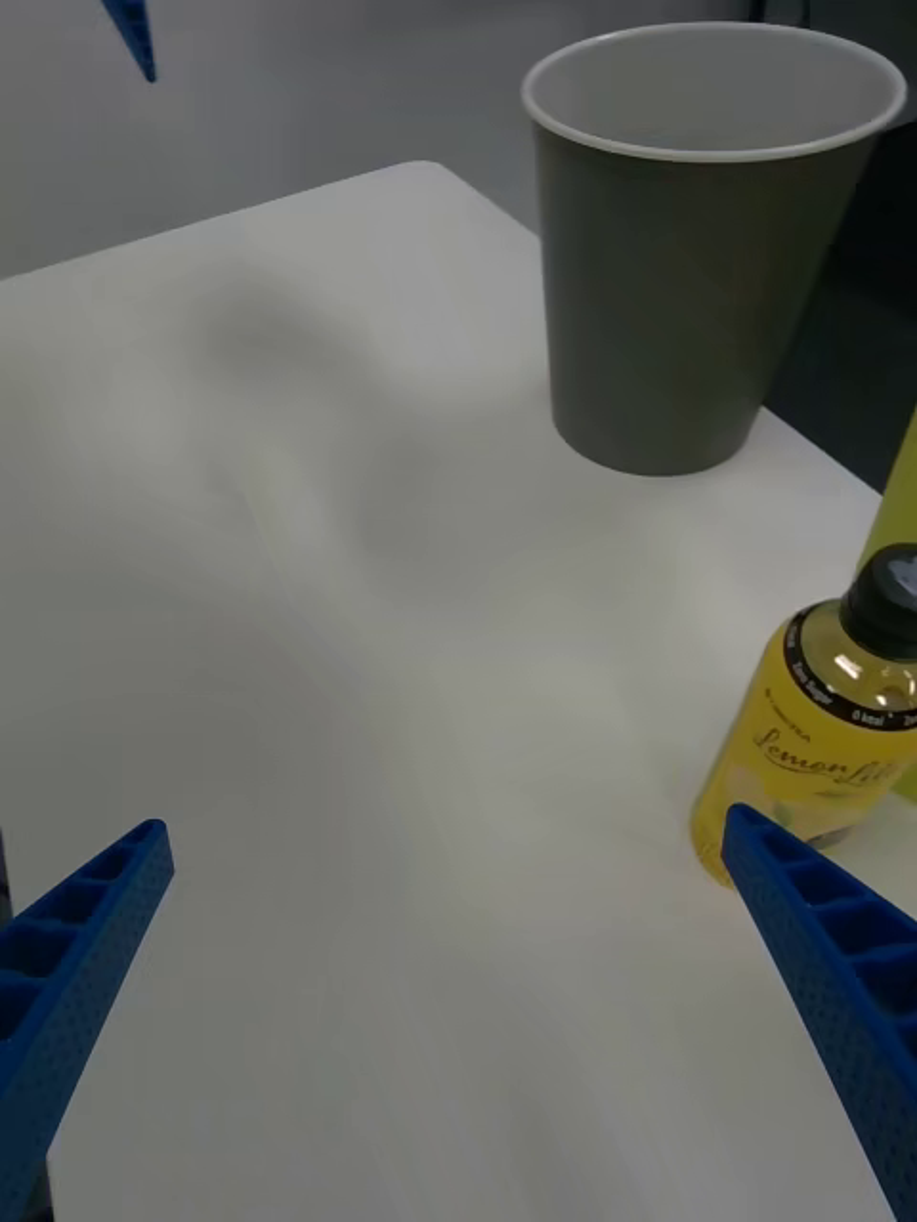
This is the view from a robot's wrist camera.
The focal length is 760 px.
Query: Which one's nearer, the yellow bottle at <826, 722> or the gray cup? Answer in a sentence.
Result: It's the yellow bottle.
